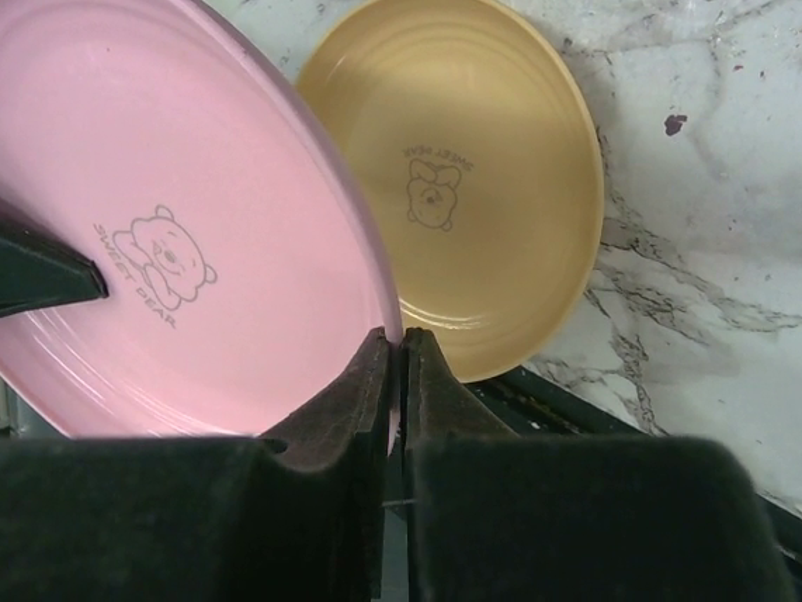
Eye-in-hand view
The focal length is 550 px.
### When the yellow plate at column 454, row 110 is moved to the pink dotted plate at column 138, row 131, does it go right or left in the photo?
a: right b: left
b

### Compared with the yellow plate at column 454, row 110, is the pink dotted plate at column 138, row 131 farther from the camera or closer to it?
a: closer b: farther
a

